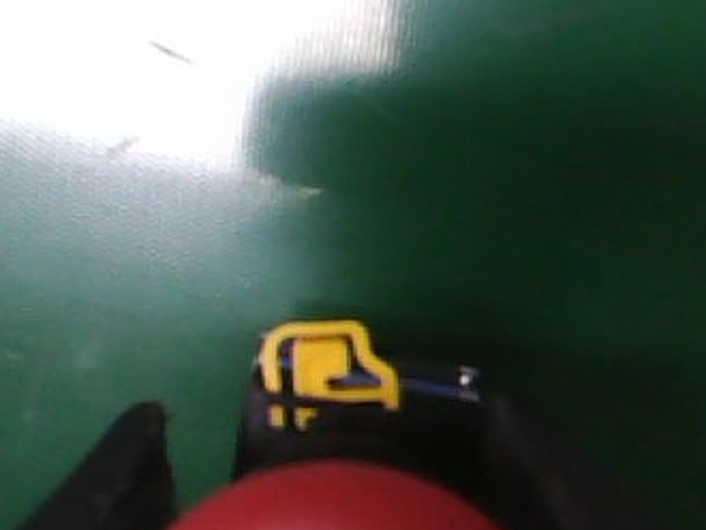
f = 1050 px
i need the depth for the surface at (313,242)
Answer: 172 millimetres
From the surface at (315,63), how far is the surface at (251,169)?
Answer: 20 millimetres
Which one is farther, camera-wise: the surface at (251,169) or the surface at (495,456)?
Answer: The surface at (251,169)
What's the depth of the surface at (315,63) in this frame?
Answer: 168 millimetres
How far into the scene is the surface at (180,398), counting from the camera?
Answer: 175 millimetres
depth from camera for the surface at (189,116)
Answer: 169 millimetres
